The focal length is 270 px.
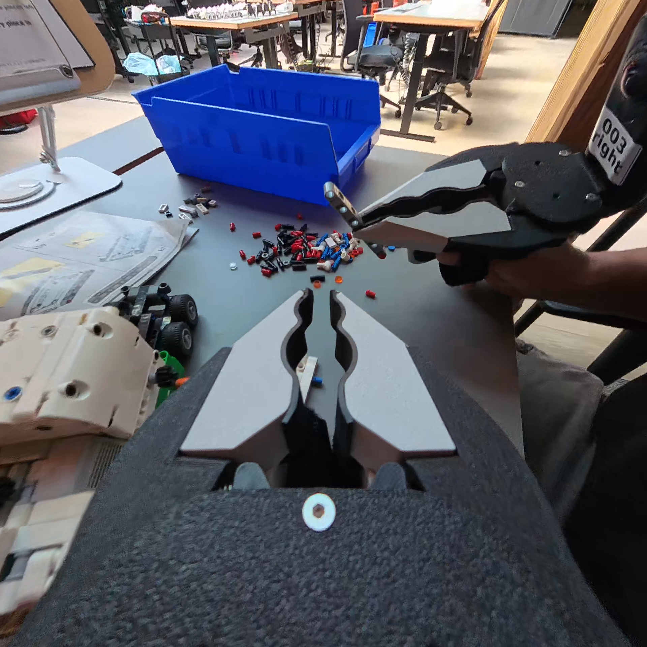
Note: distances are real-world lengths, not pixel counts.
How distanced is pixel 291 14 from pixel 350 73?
0.758 m

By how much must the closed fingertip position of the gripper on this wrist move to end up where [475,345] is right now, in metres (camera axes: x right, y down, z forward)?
(0.137, 0.034, 0.091)

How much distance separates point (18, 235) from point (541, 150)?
0.548 meters

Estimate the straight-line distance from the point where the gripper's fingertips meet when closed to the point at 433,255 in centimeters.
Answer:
11.5

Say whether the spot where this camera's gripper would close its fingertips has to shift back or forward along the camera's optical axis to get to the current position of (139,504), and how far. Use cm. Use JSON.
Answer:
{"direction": "back", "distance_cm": 9.8}

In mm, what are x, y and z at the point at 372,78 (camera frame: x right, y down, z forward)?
(483, -2415, 2674)

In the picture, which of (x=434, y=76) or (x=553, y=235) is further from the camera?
(x=434, y=76)

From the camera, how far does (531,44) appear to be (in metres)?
4.686

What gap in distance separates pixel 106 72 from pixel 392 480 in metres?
0.537

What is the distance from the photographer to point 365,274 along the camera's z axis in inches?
11.80

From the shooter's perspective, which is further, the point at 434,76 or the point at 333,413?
the point at 434,76

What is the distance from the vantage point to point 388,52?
2430mm

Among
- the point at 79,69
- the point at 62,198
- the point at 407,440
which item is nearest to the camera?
the point at 407,440

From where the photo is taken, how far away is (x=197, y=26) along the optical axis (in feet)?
7.719

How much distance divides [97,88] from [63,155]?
22.0 cm

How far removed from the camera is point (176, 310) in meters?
0.230

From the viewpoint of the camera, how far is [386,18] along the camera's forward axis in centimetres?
195.9

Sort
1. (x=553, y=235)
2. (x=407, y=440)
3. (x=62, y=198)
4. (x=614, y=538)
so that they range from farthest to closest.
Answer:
(x=62, y=198)
(x=614, y=538)
(x=553, y=235)
(x=407, y=440)

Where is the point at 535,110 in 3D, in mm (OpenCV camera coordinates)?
(2315, -2326, 2962)

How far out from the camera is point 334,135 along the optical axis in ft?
1.574

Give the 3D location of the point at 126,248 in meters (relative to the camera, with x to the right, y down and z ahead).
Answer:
(-0.231, -0.088, 0.318)

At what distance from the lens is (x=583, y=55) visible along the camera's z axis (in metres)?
0.489

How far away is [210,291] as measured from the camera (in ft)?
0.923

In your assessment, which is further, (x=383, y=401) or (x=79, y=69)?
(x=79, y=69)

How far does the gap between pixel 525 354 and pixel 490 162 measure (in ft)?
1.026

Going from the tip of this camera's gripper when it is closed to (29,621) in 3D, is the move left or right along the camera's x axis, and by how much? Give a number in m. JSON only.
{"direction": "left", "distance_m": 0.044}

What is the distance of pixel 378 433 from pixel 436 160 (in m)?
0.556
